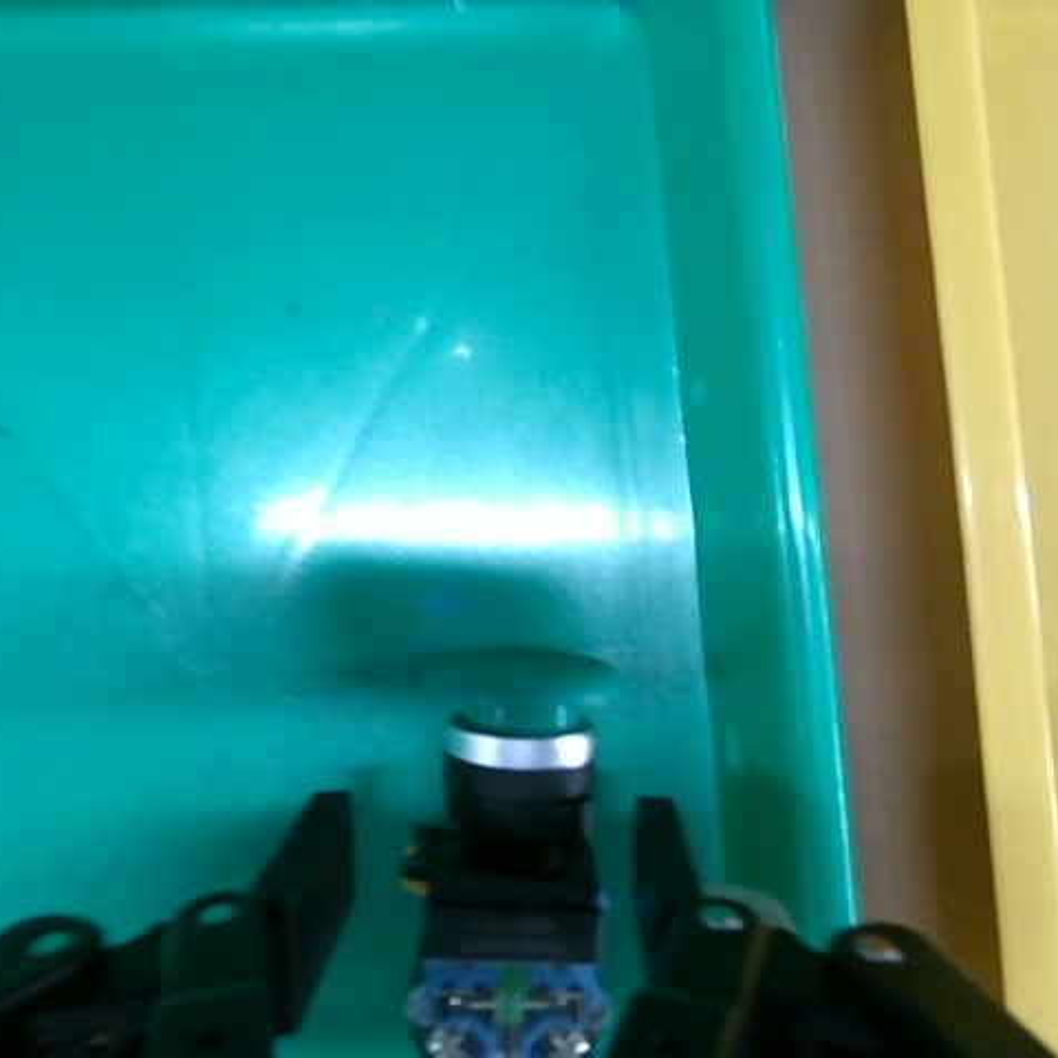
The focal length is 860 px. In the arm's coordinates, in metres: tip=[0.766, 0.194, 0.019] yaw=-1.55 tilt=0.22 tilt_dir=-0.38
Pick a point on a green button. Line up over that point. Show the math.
Green button: pixel (516, 761)
Spot straight below the gripper: (498, 843)
Gap right in the image ≈ 0.003 m
Gap up in the image ≈ 0.017 m
Image right, in the arm's axes = (cos(yaw), sin(yaw)) = (cos(-1.55), sin(-1.55)) = (0.021, -1.000)
Image up, in the arm's axes = (-sin(yaw), cos(yaw)) = (1.000, 0.021)
Move = gap right · image right + gap up · image up = 0.003 · (0.021, -1.000) + 0.017 · (1.000, 0.021) = (0.017, -0.003) m
New position = tip + move = (0.766, 0.194) + (0.017, -0.003) = (0.783, 0.191) m
Length of the move = √(0.017² + (-0.003)²) = 0.017 m
Lined up to begin with (within 0.02 m)? 0.017 < 0.02, so yes
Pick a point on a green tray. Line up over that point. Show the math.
Green tray: pixel (175, 331)
Spot straight below the gripper: (498, 843)
Gap right in the image ≈ -0.068 m
Gap up in the image ≈ 0.105 m
Image right, in the arm's axes = (cos(yaw), sin(yaw)) = (cos(-1.55), sin(-1.55)) = (0.021, -1.000)
Image up, in the arm's axes = (-sin(yaw), cos(yaw)) = (1.000, 0.021)
Move = gap right · image right + gap up · image up = -0.068 · (0.021, -1.000) + 0.105 · (1.000, 0.021) = (0.104, 0.070) m
New position = tip + move = (0.766, 0.194) + (0.104, 0.070) = (0.870, 0.264) m
Length of the move = √(0.104² + 0.070²) = 0.125 m
Lined up to begin with (within 0.02 m)? 0.125 ≥ 0.02, so no
